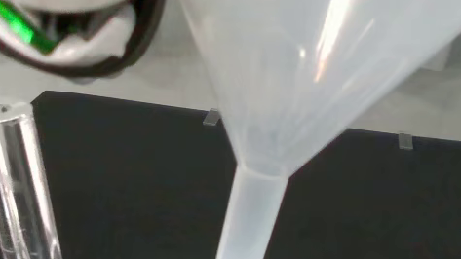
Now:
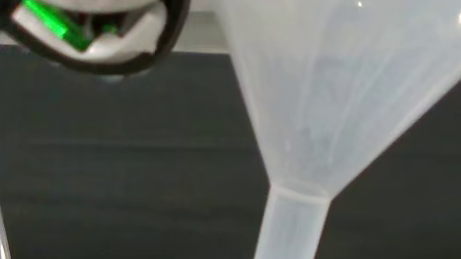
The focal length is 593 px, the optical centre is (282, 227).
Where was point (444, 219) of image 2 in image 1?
out of view
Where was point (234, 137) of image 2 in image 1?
out of view
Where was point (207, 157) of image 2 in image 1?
out of view
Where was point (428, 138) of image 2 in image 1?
out of view
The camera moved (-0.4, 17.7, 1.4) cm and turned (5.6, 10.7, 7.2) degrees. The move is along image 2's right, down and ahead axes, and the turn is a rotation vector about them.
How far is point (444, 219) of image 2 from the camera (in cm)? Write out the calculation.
In image 1: out of view, so can't triangulate
Depth by eye ~ 42.4 cm
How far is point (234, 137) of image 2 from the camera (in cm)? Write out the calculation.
In image 1: out of view, so can't triangulate
Depth by eye ~ 53.5 cm
